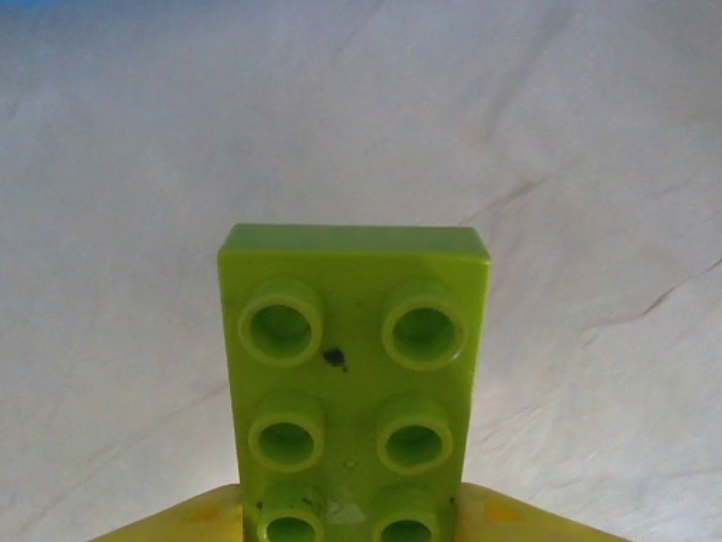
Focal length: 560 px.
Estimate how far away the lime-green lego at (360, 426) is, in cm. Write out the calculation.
True size ≈ 3.2 cm
Opposite edges: (234, 425), (467, 428)
Size in pixels = √((467 − 234)² + (428 − 425)²) = 233 px
Distance = focal length × true size / size in pixels = 560 × 3.2 / 233 = 7.7 cm
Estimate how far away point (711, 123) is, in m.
0.15
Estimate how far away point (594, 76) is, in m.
0.14
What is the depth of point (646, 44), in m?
0.14
